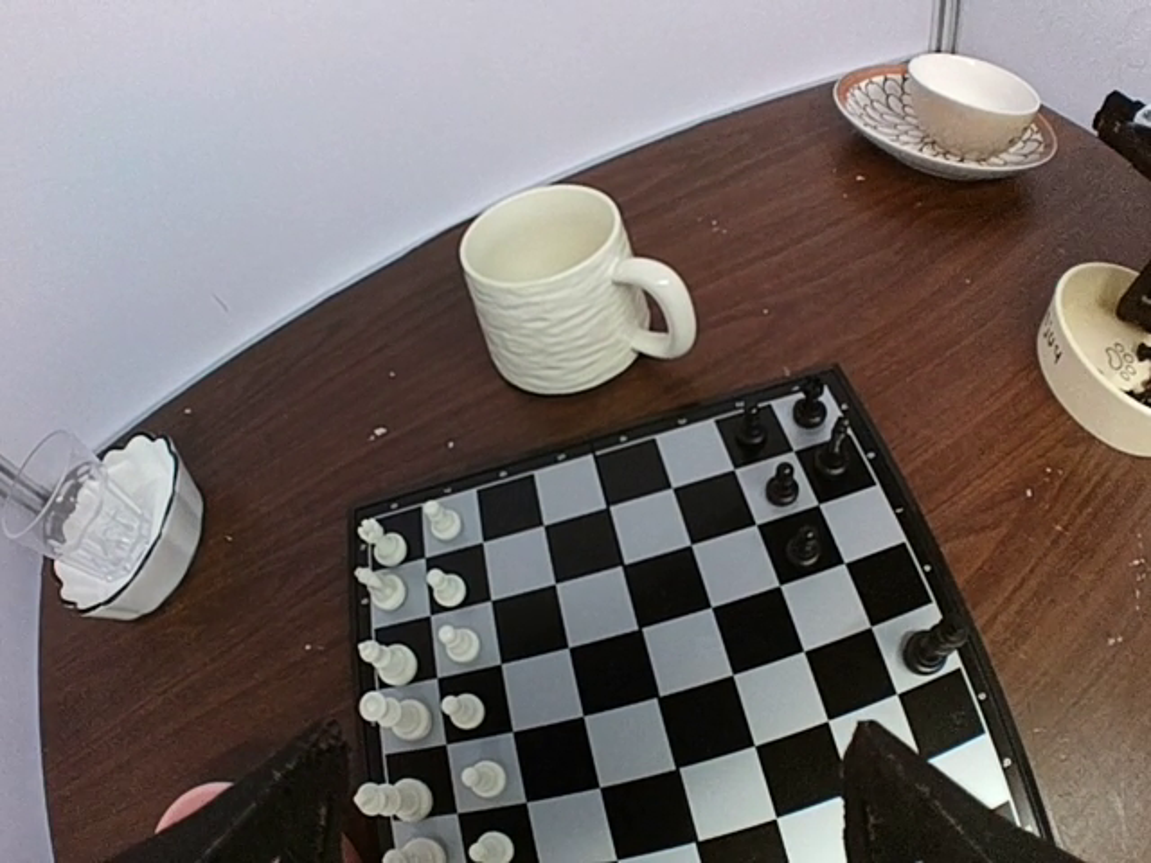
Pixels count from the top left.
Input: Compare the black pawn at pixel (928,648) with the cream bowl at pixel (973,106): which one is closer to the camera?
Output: black pawn
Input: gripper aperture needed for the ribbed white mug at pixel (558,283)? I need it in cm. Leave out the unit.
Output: 9.9
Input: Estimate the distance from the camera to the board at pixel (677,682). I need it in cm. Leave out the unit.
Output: 23.8
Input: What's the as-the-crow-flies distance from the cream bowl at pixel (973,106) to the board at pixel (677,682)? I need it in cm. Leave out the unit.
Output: 44.8
